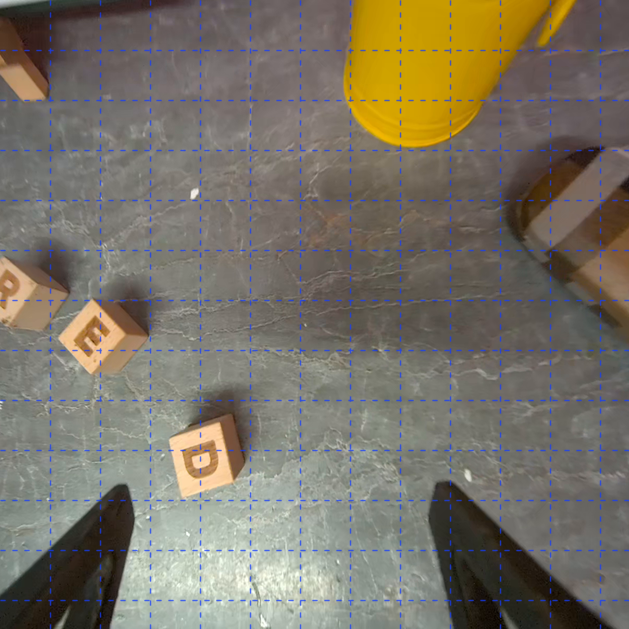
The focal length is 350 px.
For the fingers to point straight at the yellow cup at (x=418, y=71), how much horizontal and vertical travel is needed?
right by 7 cm; up by 11 cm
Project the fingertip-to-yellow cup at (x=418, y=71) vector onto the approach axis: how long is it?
around 14 cm
